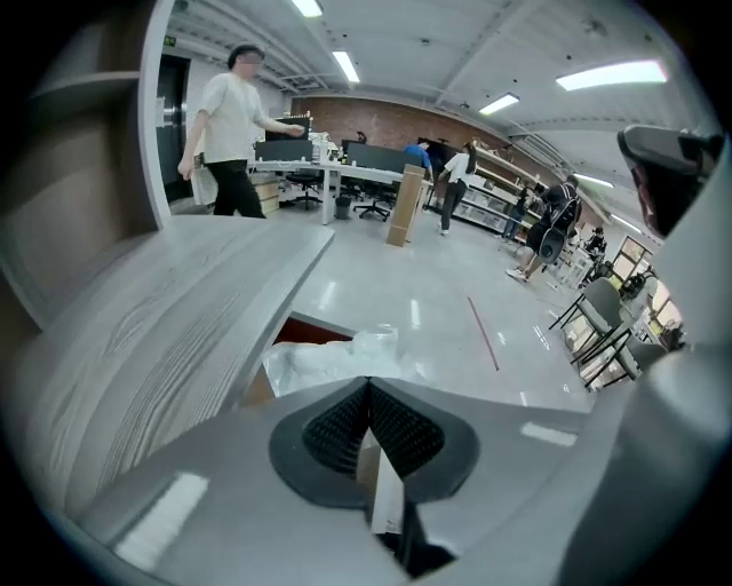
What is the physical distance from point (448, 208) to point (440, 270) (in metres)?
1.477

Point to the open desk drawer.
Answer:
(305, 333)

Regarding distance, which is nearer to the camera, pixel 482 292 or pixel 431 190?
pixel 482 292

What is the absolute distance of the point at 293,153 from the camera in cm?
162.8

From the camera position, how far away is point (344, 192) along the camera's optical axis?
3710mm

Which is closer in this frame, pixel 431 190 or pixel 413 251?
pixel 413 251

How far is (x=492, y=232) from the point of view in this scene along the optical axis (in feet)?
13.132

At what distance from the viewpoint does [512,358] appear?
96.4cm

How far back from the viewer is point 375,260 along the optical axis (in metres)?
1.690

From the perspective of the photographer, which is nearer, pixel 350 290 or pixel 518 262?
pixel 350 290

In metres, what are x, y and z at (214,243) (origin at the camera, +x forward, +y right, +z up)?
(0.172, -0.195, 0.060)

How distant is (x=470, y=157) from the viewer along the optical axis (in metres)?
2.089

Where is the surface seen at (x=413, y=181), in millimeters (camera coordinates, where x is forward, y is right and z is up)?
(1519, 455, 1087)

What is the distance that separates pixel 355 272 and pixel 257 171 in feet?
7.081

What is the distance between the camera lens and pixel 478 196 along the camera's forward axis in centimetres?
361.6

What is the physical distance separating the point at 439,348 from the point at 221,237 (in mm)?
1118

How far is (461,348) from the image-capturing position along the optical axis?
39.62 inches

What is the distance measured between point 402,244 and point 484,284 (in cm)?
105.1
